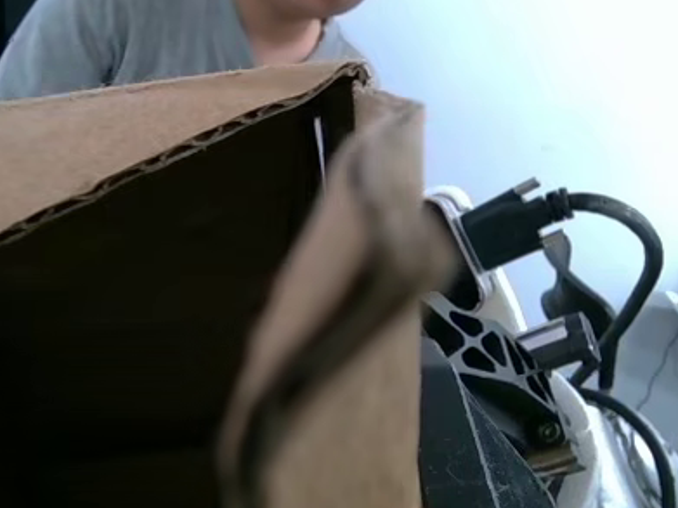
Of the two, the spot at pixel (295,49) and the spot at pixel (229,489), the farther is the spot at pixel (295,49).
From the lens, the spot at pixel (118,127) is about 0.06 metres away.
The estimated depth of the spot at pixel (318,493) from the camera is 0.06 metres.
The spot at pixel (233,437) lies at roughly 0.06 metres from the camera.
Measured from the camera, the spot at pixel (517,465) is 0.07 metres away.
